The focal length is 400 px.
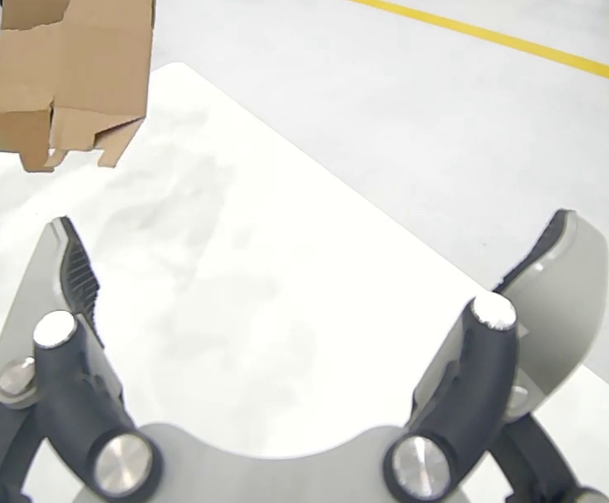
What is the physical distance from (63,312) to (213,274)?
1.219 ft

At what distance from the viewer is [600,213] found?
1.133m

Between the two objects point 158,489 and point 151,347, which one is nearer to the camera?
point 158,489

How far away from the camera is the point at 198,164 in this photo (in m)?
0.559

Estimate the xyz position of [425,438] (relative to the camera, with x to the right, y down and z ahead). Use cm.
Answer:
(2.0, 3.0, 6.9)

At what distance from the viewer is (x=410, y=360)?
1.206 feet

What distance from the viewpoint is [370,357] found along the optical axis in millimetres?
375

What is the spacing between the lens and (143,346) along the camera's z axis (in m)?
0.418

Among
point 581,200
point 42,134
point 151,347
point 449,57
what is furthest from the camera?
point 449,57

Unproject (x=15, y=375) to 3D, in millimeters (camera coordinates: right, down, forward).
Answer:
(-58, 25, 80)

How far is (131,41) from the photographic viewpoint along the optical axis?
0.340 metres

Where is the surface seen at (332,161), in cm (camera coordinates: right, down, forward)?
(9.2, -32.2, 140.9)

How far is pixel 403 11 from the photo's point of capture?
2007 millimetres

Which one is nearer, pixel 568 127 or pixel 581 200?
pixel 581 200

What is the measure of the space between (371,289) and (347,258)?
45 mm

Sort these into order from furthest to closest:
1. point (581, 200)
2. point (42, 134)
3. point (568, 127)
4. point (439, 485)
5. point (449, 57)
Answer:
point (449, 57) > point (568, 127) > point (581, 200) > point (42, 134) > point (439, 485)

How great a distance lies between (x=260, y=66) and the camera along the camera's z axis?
1863mm

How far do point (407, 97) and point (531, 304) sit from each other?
1.652 meters

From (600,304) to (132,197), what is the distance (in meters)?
0.554

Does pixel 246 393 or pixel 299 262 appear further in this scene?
pixel 299 262

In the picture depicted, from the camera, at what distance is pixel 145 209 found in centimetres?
52.4

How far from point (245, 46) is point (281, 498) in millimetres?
2268

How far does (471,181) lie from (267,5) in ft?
5.909
